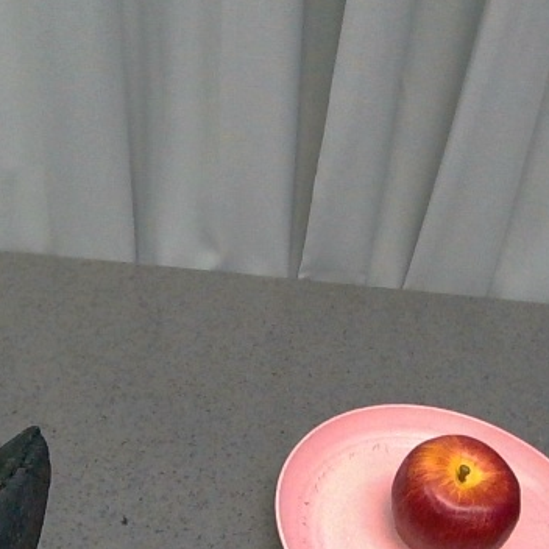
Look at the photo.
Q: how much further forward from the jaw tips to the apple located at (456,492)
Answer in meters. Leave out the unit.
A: 0.205
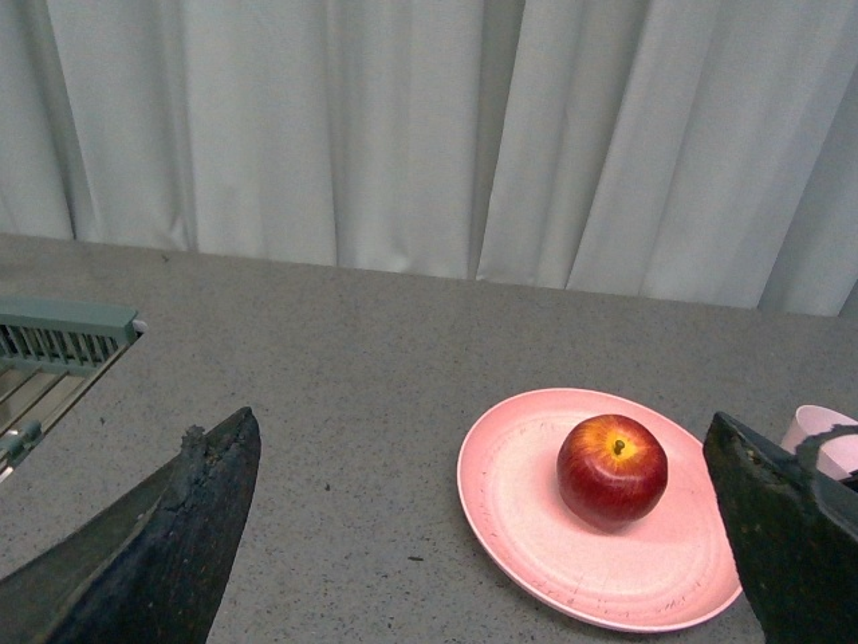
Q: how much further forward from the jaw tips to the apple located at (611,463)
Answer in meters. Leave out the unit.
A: 0.206
